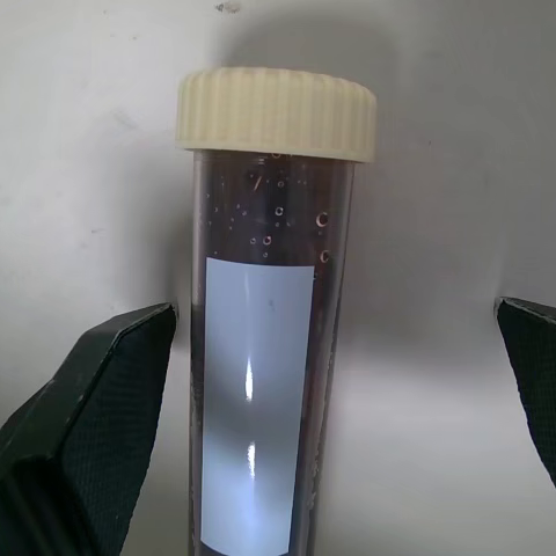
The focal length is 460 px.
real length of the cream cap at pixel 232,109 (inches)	1.3
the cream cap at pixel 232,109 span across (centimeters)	1.2
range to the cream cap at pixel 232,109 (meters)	0.069
